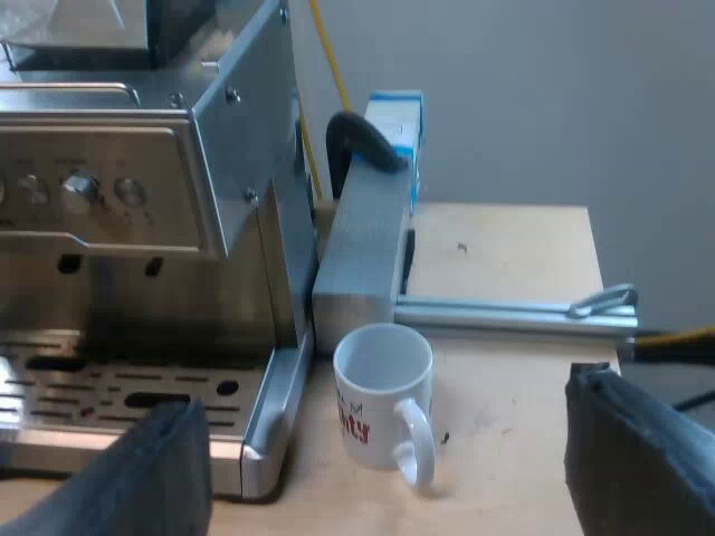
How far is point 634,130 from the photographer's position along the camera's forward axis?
1.425 meters

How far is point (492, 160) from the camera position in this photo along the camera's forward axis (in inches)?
59.84

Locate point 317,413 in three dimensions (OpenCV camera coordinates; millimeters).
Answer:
(-46, 124, 635)

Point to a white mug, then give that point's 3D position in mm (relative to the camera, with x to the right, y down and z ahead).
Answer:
[385, 396], at (14, 90, 527)

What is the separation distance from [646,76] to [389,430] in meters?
1.104

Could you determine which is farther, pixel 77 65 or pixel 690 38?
pixel 690 38

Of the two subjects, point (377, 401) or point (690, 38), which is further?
point (690, 38)

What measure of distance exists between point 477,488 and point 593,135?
1.076 meters

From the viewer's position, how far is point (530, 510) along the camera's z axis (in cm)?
54.5

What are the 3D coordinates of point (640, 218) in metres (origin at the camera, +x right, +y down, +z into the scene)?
(0.611, -0.139, 1.538)

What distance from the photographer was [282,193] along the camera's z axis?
0.576 metres

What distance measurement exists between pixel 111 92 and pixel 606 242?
1373 millimetres

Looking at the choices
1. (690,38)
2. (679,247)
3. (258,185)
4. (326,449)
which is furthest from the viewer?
(679,247)

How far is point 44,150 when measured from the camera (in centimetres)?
40.9

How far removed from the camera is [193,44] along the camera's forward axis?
473 millimetres

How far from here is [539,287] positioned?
76.8 cm

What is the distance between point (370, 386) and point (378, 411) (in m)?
0.080

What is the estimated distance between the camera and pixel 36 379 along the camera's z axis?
608 millimetres
